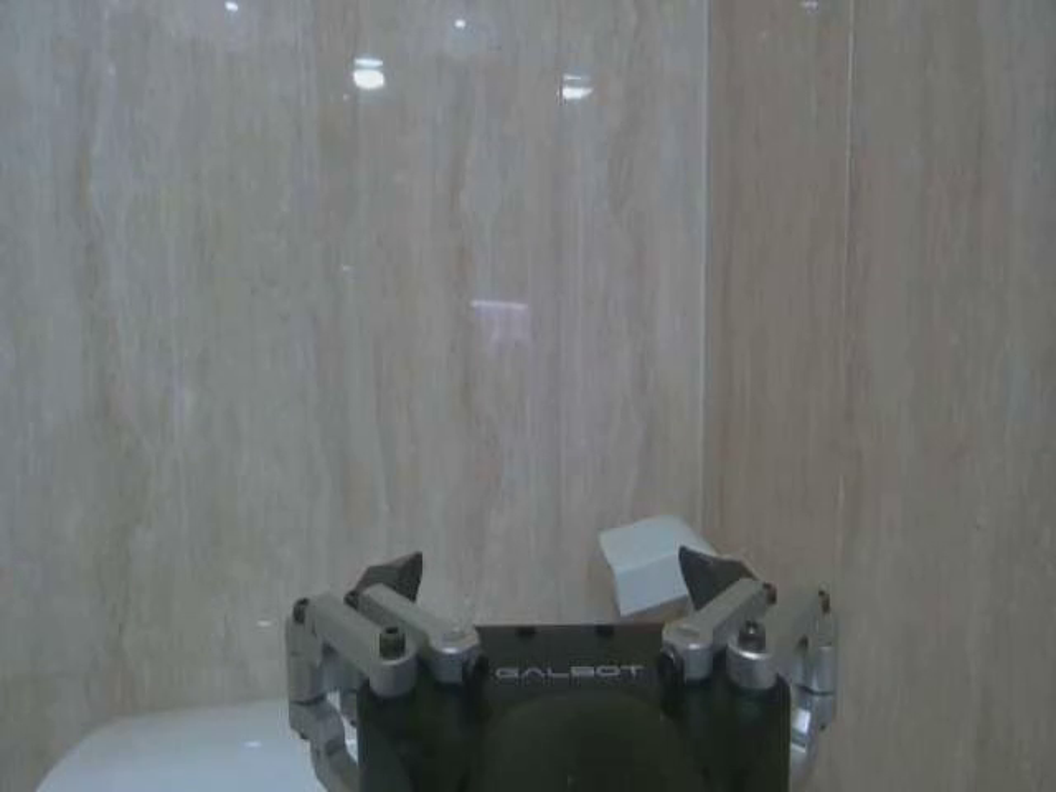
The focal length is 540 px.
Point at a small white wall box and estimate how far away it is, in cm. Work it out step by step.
Position in the image: (639, 551)
Edge pixels: (649, 518), (672, 601)
Span in the image = √((672 - 649)² + (601 - 518)²) = 86 px
Real span ≈ 8.9 cm
Depth = focal length · real span / span in the image = 540 · 8.9 / 86 = 55.9 cm
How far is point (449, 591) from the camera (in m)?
0.630
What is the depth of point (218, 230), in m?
0.590
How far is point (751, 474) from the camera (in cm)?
56.1
